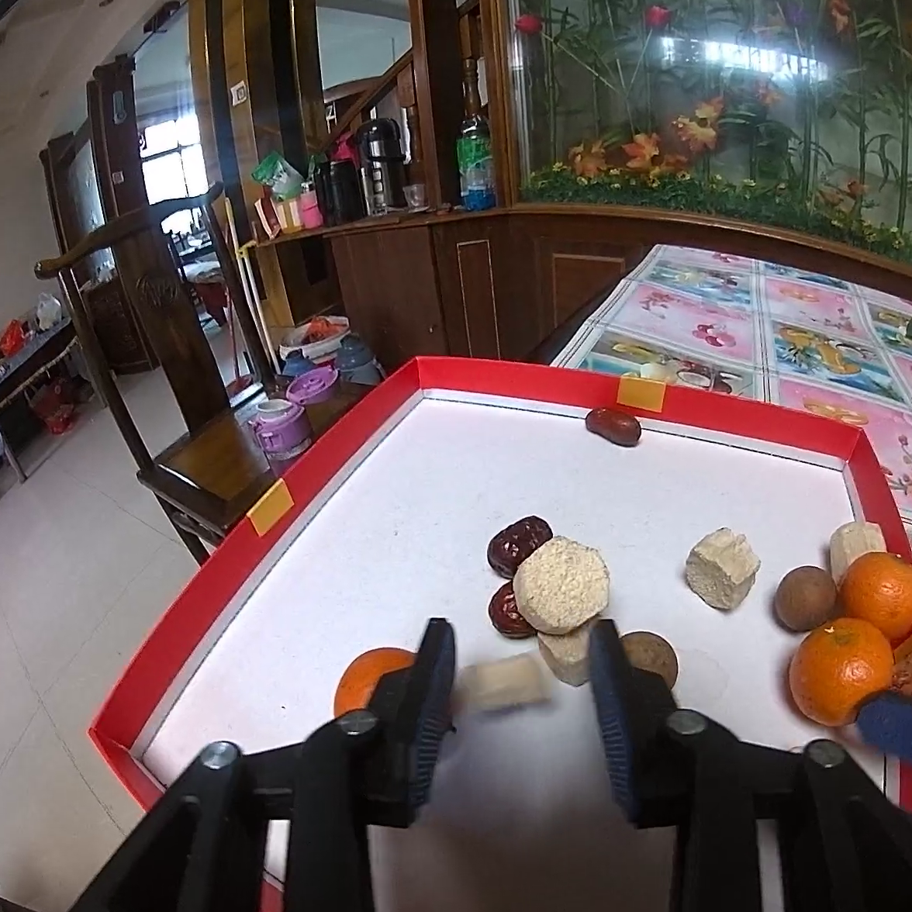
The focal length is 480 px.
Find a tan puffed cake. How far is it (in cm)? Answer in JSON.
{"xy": [563, 579], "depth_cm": 13.8}
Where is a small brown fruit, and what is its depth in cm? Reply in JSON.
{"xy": [804, 600], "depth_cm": 13.9}
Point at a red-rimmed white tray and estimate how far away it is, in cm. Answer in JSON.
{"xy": [519, 849], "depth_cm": 10.8}
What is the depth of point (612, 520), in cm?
20.1
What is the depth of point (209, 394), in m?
0.843
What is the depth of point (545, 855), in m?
0.106
